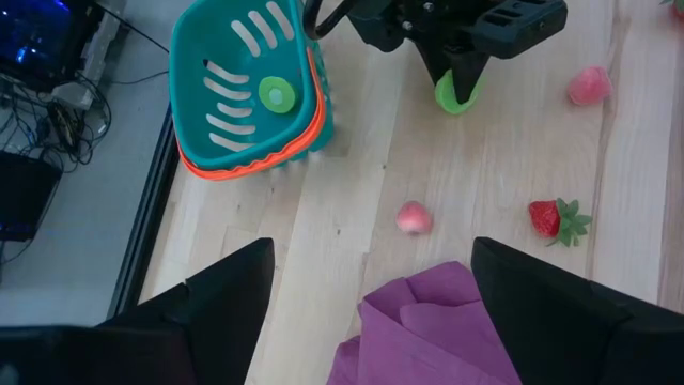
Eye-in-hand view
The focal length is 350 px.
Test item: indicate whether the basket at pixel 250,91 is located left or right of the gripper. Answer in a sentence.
I'd say left.
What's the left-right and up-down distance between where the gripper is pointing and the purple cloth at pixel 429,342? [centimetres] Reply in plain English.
Needs 5.1 cm to the right and 13.2 cm down to point at the purple cloth.
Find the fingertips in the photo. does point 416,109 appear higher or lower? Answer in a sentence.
In the photo, point 416,109 appears higher than the fingertips.
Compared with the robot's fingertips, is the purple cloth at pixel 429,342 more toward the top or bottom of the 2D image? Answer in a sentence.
The purple cloth at pixel 429,342 is nearer the bottom of the 2D image than the robot's fingertips.
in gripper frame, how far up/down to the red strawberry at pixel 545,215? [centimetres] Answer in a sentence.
The gripper's vertical error to the red strawberry at pixel 545,215, expressed in its own frame, is 5.5 cm down.
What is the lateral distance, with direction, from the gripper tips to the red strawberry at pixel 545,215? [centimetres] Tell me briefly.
Roughly 15.2 cm to the right.
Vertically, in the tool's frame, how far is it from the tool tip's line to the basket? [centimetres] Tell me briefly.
Estimate: 2.9 cm up.
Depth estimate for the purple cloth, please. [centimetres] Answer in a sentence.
It's about 25.3 cm away.
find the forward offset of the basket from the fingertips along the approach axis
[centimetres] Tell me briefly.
37.9 cm forward.
